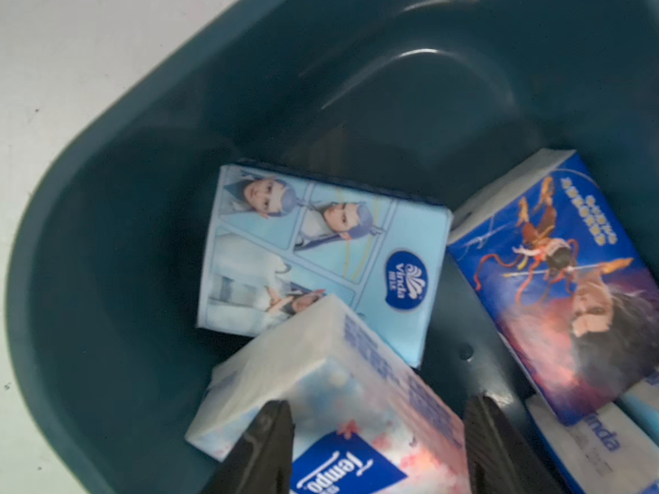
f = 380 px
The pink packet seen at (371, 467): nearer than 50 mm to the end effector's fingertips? yes
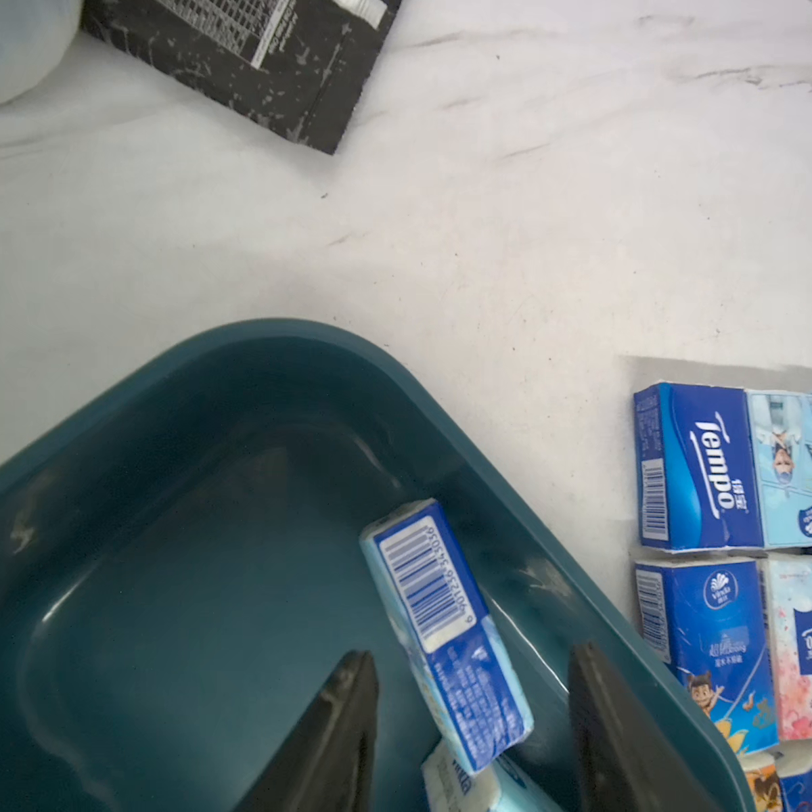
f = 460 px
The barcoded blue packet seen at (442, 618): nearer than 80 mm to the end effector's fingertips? yes
